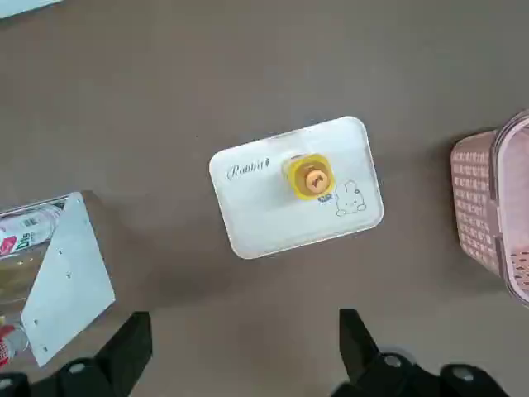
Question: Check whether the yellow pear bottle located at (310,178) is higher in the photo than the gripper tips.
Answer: Yes.

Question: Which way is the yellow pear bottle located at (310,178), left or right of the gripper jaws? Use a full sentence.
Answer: From the hand's current position, the yellow pear bottle located at (310,178) is to the right.

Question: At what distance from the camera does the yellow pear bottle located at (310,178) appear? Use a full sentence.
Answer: Looking through the camera, the yellow pear bottle located at (310,178) is about 41.0 centimeters away.

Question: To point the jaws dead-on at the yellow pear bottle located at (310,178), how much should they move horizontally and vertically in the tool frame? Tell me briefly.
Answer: Move the gripper 6.5 centimeters right and 5.2 centimeters up.

